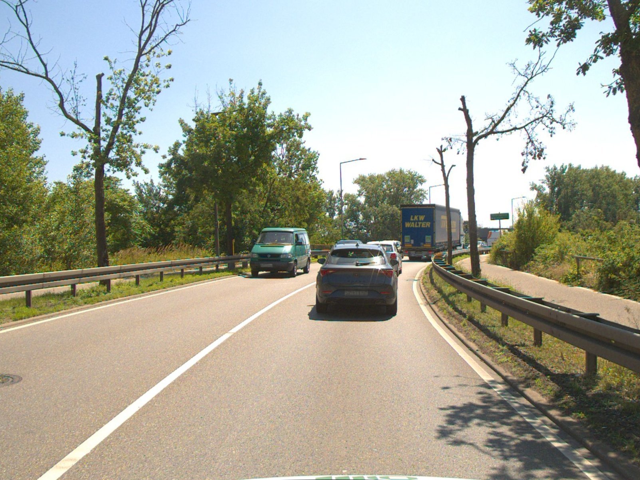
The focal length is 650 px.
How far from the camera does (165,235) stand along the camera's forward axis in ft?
165

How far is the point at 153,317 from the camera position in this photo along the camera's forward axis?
12.6 m

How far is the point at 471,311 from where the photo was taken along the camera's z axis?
39.3 ft

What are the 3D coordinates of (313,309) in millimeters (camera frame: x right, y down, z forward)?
(-142, 1486, 14408)

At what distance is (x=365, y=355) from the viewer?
28.9 ft

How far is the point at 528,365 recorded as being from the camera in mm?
7428

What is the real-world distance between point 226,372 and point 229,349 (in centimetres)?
175

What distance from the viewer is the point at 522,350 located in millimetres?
8264

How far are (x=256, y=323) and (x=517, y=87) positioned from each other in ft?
32.2

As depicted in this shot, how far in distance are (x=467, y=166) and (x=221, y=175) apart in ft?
49.3

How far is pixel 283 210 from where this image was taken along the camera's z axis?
56393 mm

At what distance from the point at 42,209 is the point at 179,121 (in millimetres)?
7038

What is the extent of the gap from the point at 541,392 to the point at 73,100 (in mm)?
16993

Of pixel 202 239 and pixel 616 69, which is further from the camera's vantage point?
pixel 202 239

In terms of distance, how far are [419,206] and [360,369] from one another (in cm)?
3982

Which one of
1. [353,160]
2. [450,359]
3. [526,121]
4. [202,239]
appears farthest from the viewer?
[353,160]

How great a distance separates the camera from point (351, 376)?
295 inches

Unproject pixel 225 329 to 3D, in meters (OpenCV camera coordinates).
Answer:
(-1.63, 1.47, 11.21)

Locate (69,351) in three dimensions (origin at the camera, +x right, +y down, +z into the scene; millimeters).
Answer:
(-3410, 1436, 8854)

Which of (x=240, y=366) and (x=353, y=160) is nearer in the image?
(x=240, y=366)

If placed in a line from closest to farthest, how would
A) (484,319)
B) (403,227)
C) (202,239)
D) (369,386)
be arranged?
(369,386) → (484,319) → (202,239) → (403,227)

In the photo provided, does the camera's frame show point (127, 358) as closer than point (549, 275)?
Yes

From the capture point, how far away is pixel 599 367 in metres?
6.87
